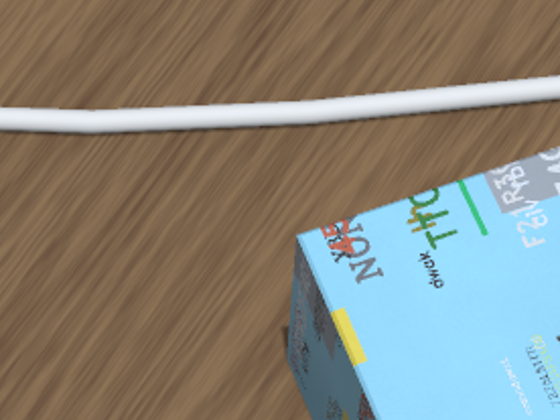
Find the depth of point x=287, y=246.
In camera coordinates, point x=287, y=246 has a depth of 0.578 meters.
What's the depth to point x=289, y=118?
From where the picture was taken, point x=289, y=118 is about 0.589 meters away.
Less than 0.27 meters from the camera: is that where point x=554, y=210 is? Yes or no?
No
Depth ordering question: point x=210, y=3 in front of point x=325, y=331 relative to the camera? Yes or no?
No
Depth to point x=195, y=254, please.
In camera coordinates, point x=195, y=254 has a depth of 0.576 meters.
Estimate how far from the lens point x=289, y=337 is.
The camera sees point x=289, y=337 at a depth of 0.551 meters.
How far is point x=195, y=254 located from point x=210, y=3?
The distance separating point x=195, y=254 and point x=210, y=3 is roughly 0.074 meters.
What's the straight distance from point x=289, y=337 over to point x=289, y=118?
Going straight from point x=289, y=337 to point x=289, y=118 covers 0.066 meters.
